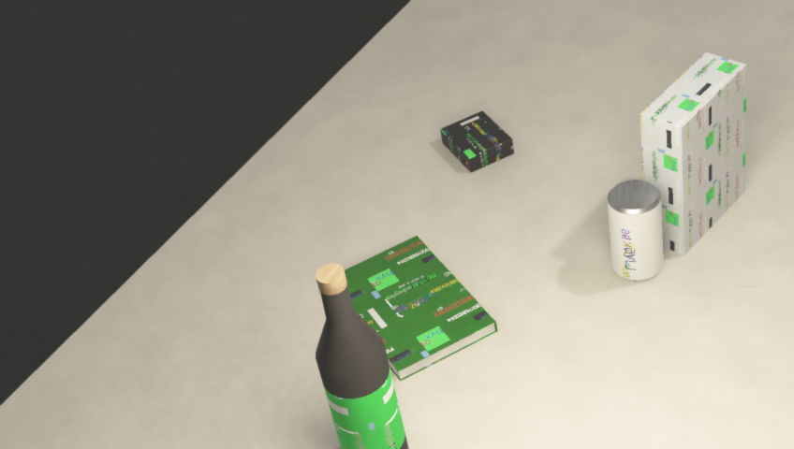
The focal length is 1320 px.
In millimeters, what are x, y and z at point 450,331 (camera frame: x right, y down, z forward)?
(68, 135, 1667)

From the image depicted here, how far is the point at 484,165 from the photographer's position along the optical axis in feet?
6.346

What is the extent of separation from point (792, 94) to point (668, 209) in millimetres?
388

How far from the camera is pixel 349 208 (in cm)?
191.4

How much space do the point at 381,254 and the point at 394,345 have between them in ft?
0.575

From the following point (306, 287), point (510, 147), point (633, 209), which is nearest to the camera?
point (633, 209)

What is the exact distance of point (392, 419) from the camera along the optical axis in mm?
1476

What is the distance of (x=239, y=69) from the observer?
3790 mm

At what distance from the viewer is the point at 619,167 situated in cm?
188.7

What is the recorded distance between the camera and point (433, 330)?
167.3 centimetres

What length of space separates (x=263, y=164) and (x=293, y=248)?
21.3 cm

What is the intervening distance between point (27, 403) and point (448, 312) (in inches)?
22.00

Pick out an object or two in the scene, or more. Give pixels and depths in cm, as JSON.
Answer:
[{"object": "can", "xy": [636, 229], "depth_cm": 164.6}, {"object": "box", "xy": [697, 148], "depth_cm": 164.7}]

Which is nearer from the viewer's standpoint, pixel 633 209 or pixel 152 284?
pixel 633 209

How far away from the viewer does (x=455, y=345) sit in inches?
65.29

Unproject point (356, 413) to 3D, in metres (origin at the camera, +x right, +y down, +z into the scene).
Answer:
(-0.044, 0.207, 1.444)

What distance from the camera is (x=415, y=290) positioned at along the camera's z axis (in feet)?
5.691

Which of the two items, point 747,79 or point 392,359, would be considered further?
point 747,79
